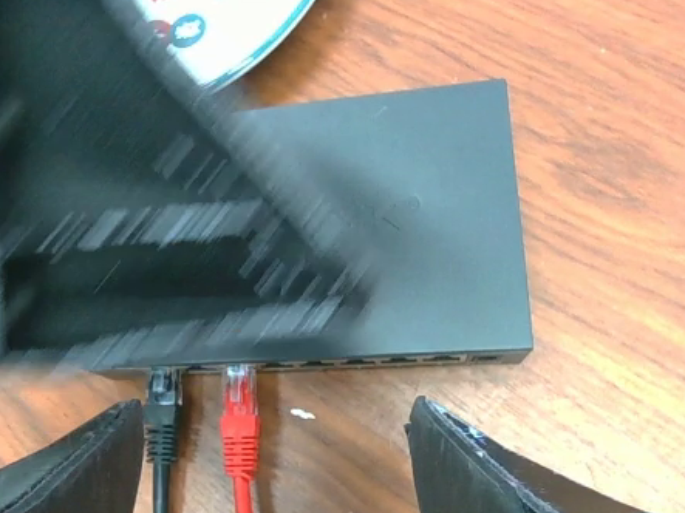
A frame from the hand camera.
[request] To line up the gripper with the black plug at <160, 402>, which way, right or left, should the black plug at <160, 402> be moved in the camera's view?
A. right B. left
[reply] A. right
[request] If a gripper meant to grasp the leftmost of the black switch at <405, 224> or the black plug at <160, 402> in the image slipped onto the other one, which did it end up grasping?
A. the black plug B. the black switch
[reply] B. the black switch
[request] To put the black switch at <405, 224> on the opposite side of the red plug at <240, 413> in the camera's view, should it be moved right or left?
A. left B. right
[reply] A. left
